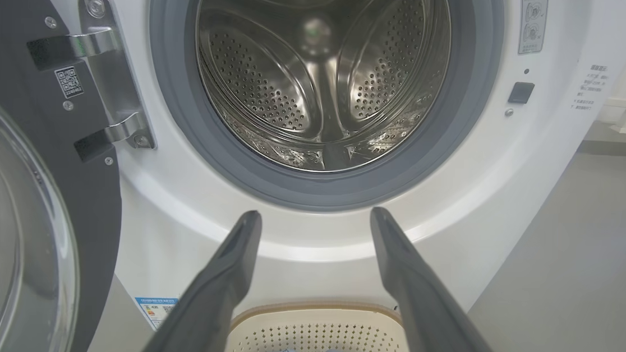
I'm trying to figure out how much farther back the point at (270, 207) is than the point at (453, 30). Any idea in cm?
8.7 cm
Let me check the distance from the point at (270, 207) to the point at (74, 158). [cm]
20.6 cm
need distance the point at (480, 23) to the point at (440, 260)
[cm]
31.9 cm
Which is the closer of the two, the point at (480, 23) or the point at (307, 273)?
the point at (480, 23)
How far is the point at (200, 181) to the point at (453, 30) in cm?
32.9 cm
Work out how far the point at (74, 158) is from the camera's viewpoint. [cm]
21.6 cm
